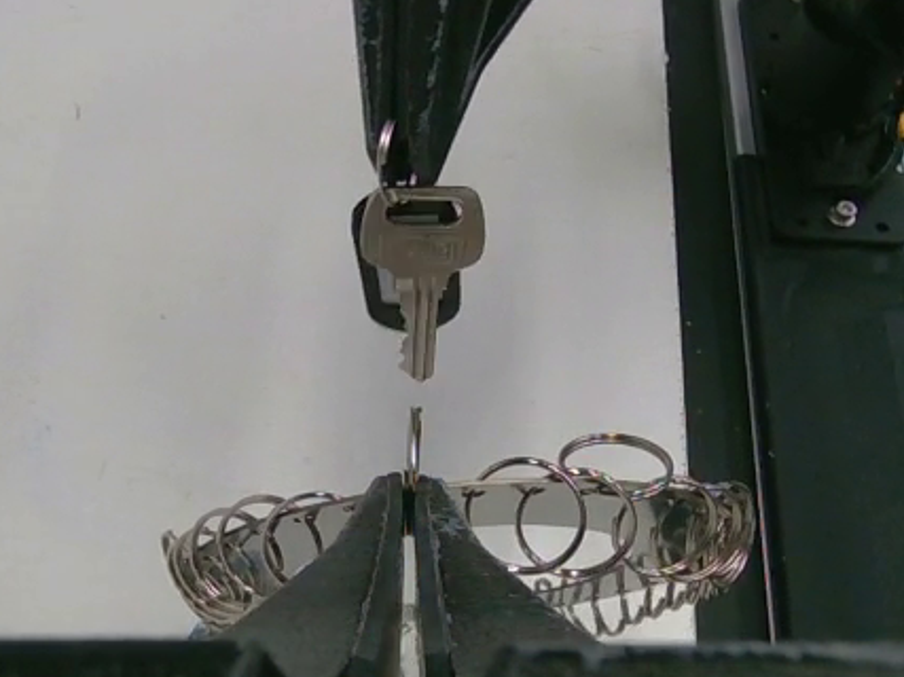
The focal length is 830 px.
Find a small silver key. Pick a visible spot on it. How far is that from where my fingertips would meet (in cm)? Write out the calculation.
Where the fingertips would meet: pixel (407, 495), depth ≈ 14.9 cm
Small silver key: pixel (424, 233), depth ≈ 16.0 cm
Forward = object depth − fingertip depth = 16.0 − 14.9 = 1.1 cm
Right of the fingertips ≈ 0.3 cm
Down from the fingertips ≈ -4.9 cm
Distance = √(forward² + right² + down²) = √(1.1² + 0.3² + (-4.9)²) = 5.0 cm
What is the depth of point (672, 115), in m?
0.486
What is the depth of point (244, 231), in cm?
44.5
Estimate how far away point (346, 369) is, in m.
0.405
